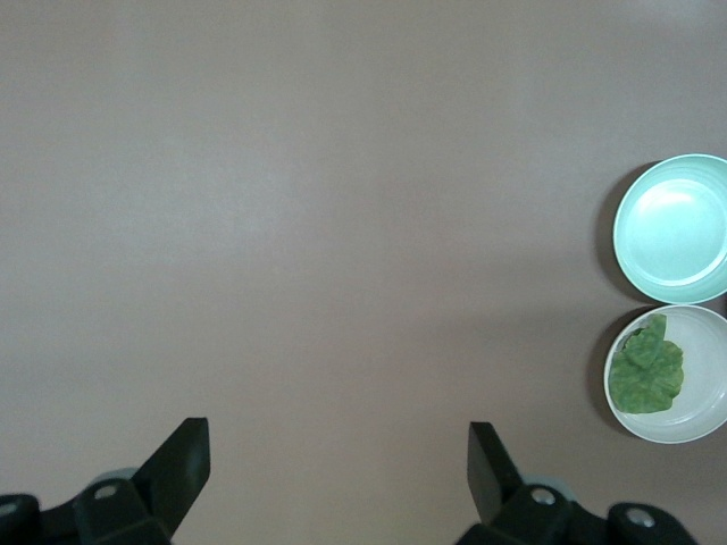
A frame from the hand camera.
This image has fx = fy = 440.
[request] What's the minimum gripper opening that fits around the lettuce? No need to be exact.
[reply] 10 cm.
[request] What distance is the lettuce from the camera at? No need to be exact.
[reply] 61 cm.
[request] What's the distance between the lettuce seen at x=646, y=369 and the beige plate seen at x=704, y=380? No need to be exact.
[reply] 9 cm.
